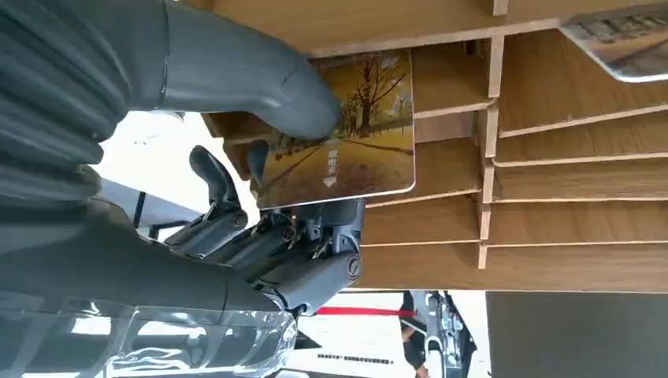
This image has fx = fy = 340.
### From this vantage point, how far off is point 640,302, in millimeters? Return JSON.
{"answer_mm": 214}

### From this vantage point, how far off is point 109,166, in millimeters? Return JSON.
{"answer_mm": 399}

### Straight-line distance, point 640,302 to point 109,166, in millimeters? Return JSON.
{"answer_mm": 505}

